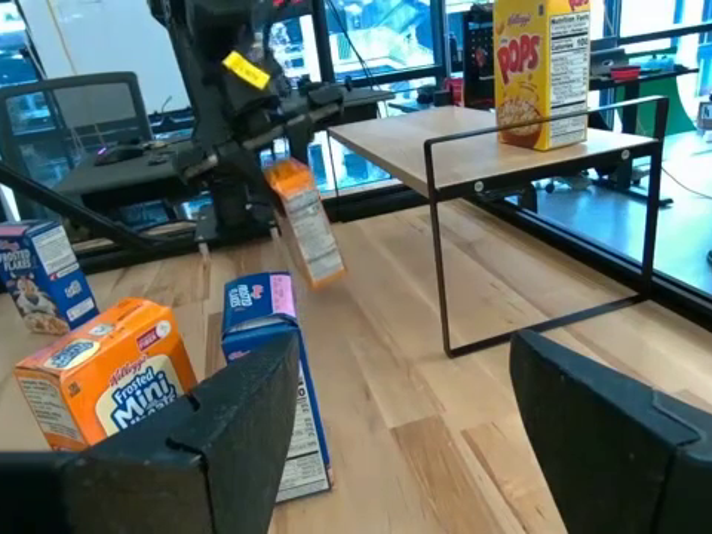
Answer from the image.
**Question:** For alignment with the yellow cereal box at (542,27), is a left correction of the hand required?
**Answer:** nope

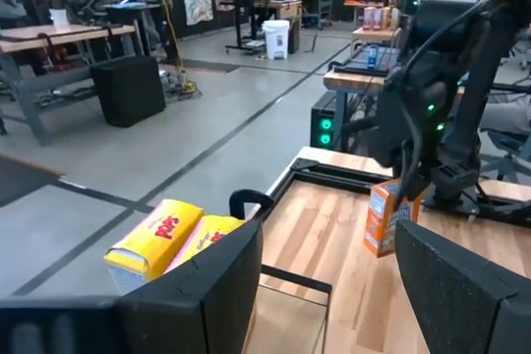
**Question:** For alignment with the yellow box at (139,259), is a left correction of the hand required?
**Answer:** yep

